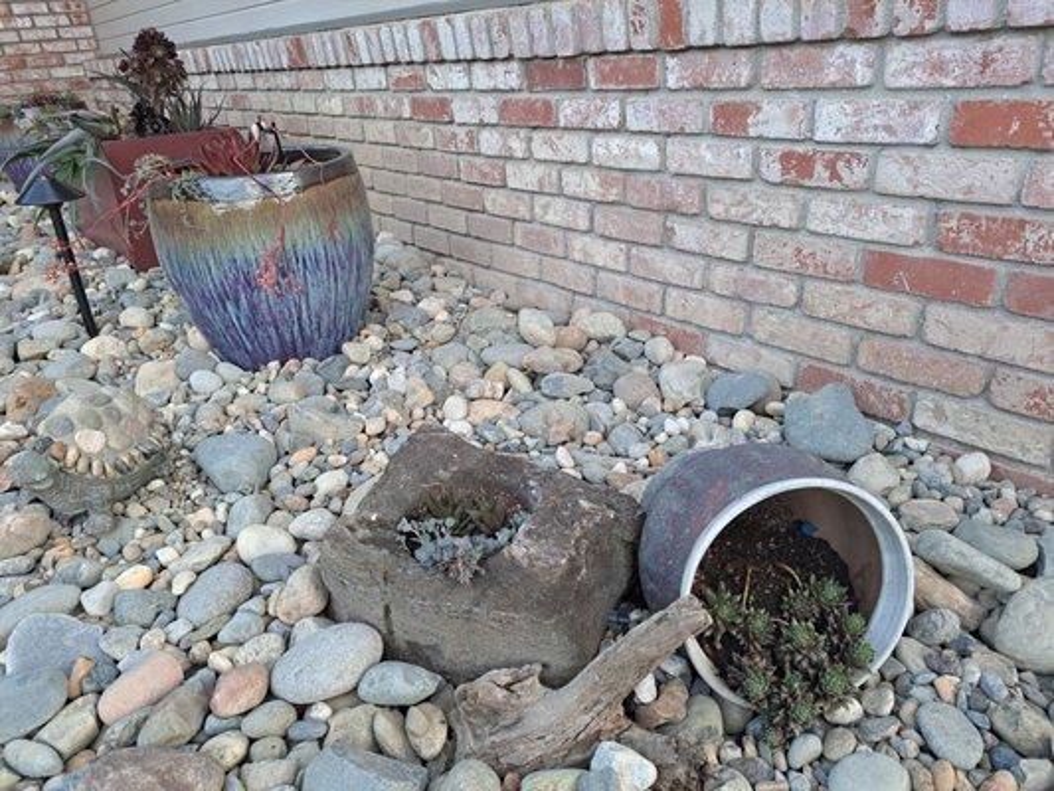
Query: longest dimension the weathered wood piece
Result: From one end to the other, the weathered wood piece is roughly 30 centimetres.
Query: How long does the brick located at column 962, row 62 measure from end to end?
Result: In the real world, the longest dimension of the brick located at column 962, row 62 is about 19 centimetres.
Query: 9 centimetres: is the turtle-shaped garden stone wider than that?
Result: yes
Query: Say which is more distant from the camera: the weathered wood piece or the brick located at column 962, row 62.
Result: From the camera's viewpoint, the farther of the weathered wood piece and the brick located at column 962, row 62 is the brick.
Query: depth check: the hollow rock planter located at column 513, row 580 vs the turtle-shaped garden stone, which is farther
Result: For the hollow rock planter located at column 513, row 580 versus the turtle-shaped garden stone, the deeper object is the turtle-shaped garden stone.
